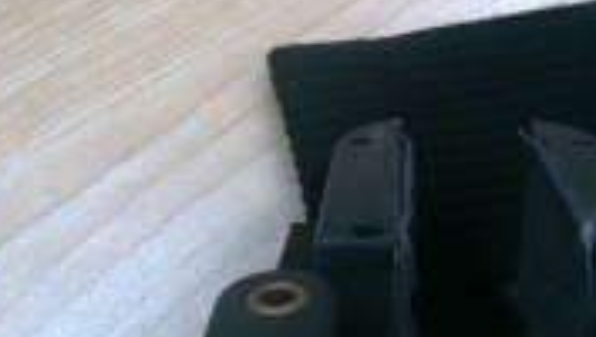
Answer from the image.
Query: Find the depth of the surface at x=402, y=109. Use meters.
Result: Estimated at 0.117 meters.
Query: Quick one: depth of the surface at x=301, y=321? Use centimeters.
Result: Close to 6.7 centimeters.
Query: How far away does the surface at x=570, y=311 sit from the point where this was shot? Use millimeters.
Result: 76 millimeters or so.
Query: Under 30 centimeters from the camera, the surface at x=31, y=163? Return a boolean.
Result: True
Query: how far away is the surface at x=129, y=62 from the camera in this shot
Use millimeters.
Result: Approximately 143 millimeters.
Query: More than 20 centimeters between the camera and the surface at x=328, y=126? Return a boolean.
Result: False
